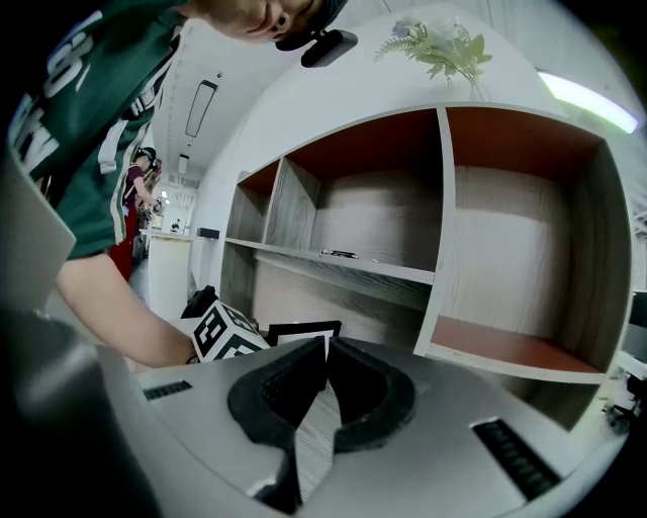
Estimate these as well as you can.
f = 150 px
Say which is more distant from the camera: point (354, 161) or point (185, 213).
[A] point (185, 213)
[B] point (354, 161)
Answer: [A]
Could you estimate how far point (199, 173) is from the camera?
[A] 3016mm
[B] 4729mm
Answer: [A]
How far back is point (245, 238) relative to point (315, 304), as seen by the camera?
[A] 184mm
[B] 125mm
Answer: [A]
